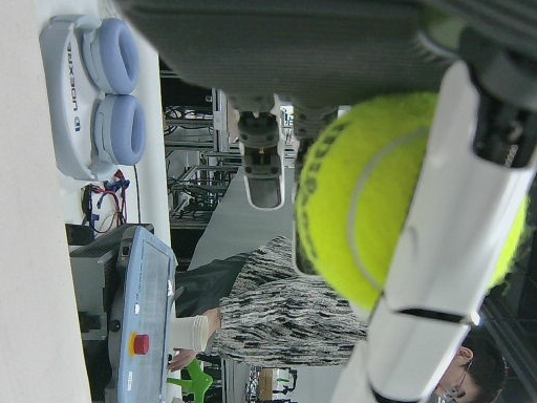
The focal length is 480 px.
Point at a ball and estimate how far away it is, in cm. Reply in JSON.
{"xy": [401, 203], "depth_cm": 9.9}
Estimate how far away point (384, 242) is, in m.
0.10
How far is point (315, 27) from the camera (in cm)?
8.3
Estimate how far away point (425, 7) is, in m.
0.07
